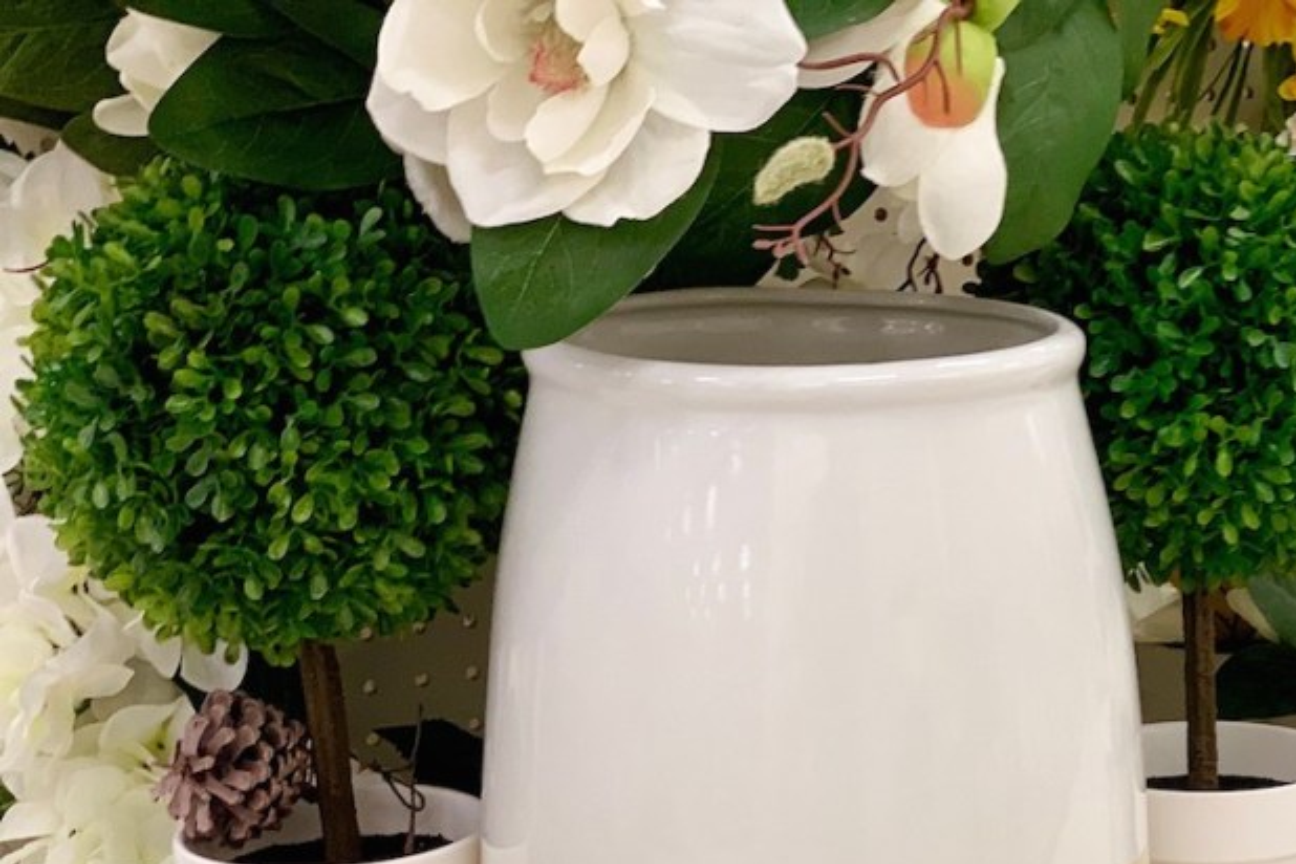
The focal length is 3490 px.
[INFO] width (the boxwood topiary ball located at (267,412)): 18cm
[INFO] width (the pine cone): 5cm
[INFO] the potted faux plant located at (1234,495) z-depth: 125cm
